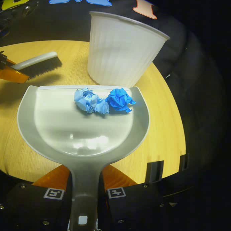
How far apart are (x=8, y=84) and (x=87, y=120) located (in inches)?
9.86

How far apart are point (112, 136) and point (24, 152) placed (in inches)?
6.37

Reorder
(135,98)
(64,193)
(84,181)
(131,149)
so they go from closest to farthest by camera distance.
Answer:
(64,193) → (84,181) → (131,149) → (135,98)

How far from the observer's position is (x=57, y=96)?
0.163 m

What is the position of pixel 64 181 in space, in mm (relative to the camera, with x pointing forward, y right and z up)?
(74, -44, -72)

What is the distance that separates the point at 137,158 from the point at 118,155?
0.104 m

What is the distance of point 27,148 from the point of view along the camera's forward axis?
136 mm

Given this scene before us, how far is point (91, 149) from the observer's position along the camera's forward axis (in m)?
0.141

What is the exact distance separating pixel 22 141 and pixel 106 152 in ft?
0.511

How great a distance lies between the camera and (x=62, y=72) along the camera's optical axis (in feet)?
0.775

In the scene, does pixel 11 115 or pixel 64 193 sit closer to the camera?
pixel 64 193

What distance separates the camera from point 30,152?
0.136 m

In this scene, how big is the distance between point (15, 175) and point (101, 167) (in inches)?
6.79

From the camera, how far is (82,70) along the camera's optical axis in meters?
0.263

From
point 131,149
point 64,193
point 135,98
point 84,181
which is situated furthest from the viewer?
point 135,98

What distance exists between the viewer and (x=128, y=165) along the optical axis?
0.640 ft

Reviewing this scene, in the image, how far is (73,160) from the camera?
114 mm

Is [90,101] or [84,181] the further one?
[90,101]

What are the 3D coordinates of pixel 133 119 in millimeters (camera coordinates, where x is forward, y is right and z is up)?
(178, 30, -7)

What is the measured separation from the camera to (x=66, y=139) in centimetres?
13.8

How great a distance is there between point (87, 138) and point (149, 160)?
160mm

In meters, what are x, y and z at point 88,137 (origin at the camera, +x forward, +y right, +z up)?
(0.149, -0.039, -0.037)

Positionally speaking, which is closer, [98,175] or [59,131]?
[98,175]
